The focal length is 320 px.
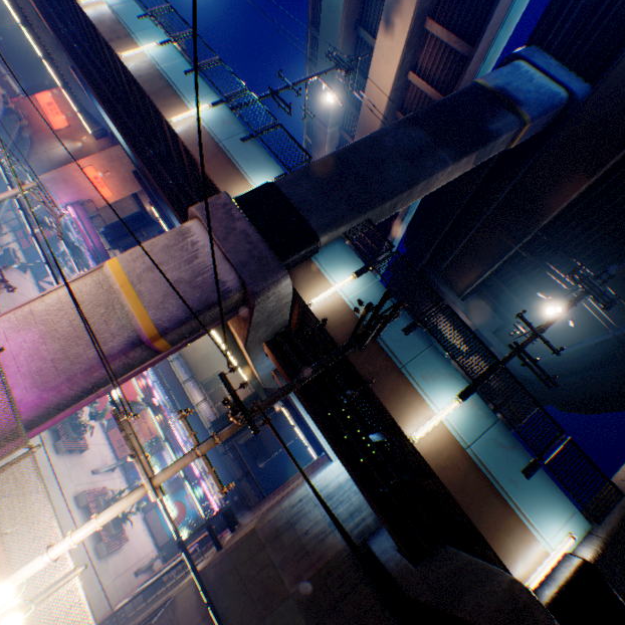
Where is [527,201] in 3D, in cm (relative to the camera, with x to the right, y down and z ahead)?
(1198, -622, 1799)

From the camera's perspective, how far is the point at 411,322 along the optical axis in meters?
10.5

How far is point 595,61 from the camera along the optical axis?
46.0ft

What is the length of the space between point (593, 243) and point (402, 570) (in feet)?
62.3

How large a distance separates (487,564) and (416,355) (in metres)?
5.83

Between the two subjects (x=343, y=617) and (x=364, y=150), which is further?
(x=343, y=617)

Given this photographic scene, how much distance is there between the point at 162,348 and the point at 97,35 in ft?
62.4

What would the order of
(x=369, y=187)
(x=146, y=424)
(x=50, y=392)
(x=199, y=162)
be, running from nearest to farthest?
(x=50, y=392), (x=369, y=187), (x=199, y=162), (x=146, y=424)

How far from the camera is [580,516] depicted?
8587 mm

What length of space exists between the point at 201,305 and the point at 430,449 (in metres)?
7.79

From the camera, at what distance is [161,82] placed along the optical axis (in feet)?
47.0

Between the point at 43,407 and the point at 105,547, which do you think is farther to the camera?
the point at 105,547

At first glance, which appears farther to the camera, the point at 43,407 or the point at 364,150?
the point at 364,150

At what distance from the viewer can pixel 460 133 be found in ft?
42.9

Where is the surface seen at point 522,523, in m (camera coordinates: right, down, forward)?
(5.50, 5.52, 8.49)

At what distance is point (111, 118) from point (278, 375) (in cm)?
1832

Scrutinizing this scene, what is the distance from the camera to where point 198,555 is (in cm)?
2113

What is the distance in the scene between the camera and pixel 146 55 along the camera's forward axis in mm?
14978

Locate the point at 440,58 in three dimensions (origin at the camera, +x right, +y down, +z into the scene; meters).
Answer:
(7.27, -14.44, 18.25)

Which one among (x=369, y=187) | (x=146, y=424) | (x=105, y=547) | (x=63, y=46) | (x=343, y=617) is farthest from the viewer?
(x=146, y=424)

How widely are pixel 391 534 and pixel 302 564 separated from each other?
18.6 feet

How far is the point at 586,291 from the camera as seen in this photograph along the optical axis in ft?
39.1

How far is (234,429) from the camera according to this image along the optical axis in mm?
6164
